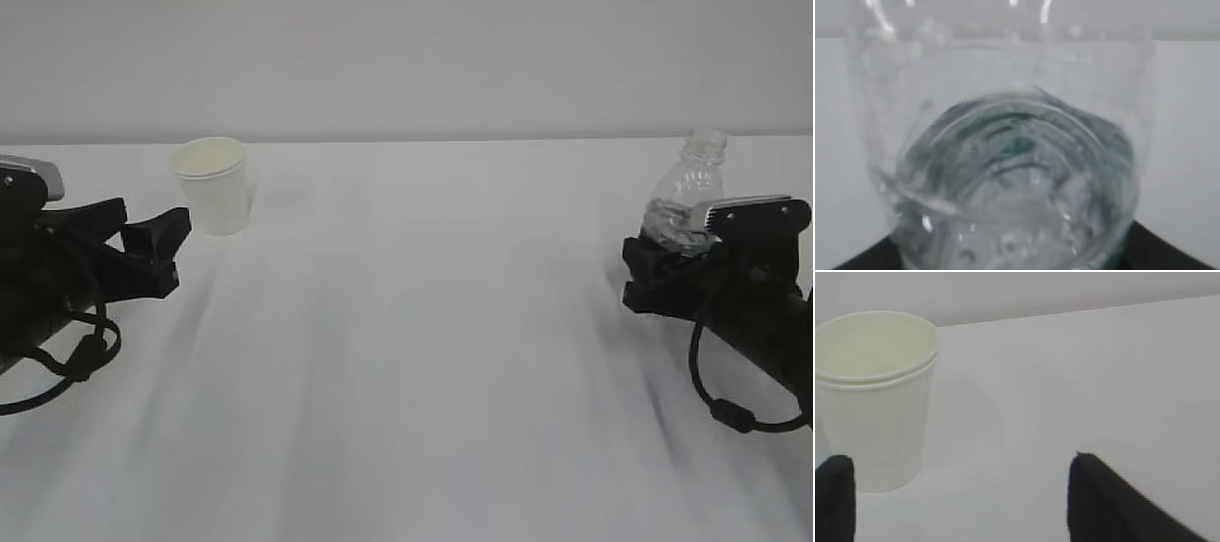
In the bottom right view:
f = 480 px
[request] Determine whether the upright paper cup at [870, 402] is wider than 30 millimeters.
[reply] Yes.
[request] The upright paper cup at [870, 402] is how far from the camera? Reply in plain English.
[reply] From the lens, the upright paper cup at [870, 402] is about 243 millimeters away.
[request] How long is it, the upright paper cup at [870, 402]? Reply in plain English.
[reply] At full length, the upright paper cup at [870, 402] measures close to 107 millimeters.
